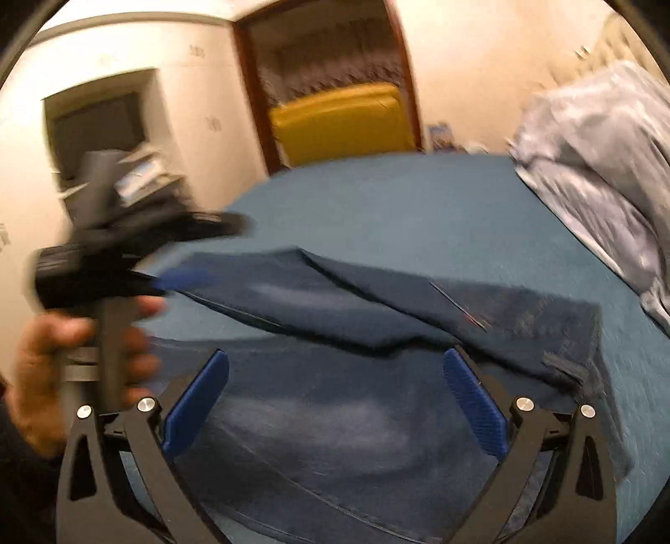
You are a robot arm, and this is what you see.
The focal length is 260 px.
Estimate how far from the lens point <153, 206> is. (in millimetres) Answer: 109 mm
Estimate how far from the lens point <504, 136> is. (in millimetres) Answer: 1491 mm
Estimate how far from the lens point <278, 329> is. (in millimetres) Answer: 350 mm
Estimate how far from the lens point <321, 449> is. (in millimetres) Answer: 208 mm
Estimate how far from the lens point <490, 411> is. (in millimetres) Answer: 68 mm
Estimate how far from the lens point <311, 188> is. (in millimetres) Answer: 991 mm
